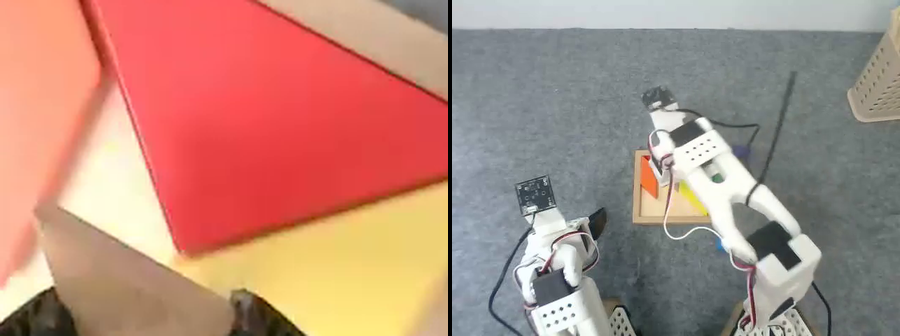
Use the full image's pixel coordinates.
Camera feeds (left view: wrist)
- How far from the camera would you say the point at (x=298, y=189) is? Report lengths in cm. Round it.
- The camera is separated from the point at (x=298, y=189) by 15 centimetres.
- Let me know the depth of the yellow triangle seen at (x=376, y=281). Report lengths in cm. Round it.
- The yellow triangle seen at (x=376, y=281) has a depth from the camera of 15 centimetres.
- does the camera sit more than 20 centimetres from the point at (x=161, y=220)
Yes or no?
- No
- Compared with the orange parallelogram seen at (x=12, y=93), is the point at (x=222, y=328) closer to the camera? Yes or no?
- Yes
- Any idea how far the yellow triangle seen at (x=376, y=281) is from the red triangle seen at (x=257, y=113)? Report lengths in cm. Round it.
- The yellow triangle seen at (x=376, y=281) and the red triangle seen at (x=257, y=113) sit about 4 centimetres from each other.
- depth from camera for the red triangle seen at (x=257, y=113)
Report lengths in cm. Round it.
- Looking through the camera, the red triangle seen at (x=257, y=113) is about 14 centimetres away.
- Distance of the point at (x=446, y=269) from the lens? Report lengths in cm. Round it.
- The distance from the camera to the point at (x=446, y=269) is 15 centimetres.
